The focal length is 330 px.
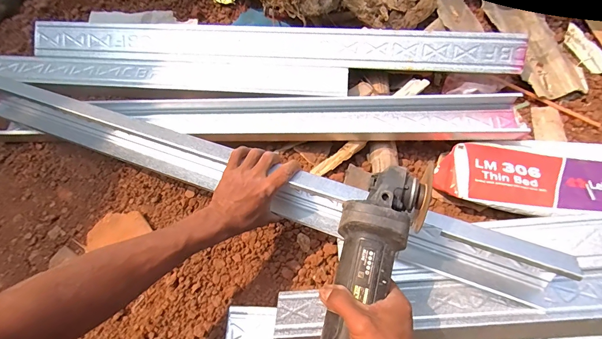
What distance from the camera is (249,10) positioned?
2.524ft

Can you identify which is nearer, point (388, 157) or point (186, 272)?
point (186, 272)

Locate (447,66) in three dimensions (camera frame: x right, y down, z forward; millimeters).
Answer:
(284, -200, 632)

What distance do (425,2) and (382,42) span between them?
0.691ft

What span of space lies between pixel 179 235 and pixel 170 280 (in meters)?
0.190

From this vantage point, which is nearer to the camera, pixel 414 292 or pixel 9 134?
pixel 414 292

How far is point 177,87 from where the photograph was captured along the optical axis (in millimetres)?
643

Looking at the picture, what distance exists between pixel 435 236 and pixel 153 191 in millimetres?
484

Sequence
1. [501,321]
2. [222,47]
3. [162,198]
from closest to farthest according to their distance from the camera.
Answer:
[501,321], [162,198], [222,47]

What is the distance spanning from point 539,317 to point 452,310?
9.8 centimetres

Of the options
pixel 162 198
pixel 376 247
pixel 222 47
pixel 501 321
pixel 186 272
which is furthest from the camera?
pixel 222 47

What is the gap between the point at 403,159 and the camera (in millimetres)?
632

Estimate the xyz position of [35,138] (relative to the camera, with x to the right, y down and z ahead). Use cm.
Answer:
(-51.9, -6.1, 63.8)

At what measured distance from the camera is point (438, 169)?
1.944ft

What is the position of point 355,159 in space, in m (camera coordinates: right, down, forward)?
(0.107, -0.020, 0.638)

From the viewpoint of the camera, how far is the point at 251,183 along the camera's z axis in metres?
0.431

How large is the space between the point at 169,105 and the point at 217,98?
0.099 meters

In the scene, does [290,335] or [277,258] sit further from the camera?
[277,258]

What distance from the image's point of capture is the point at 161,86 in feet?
2.103

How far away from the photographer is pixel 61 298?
0.288 m

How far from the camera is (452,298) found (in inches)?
17.20

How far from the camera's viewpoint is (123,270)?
13.16 inches

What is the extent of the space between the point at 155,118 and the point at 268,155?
13.00 inches
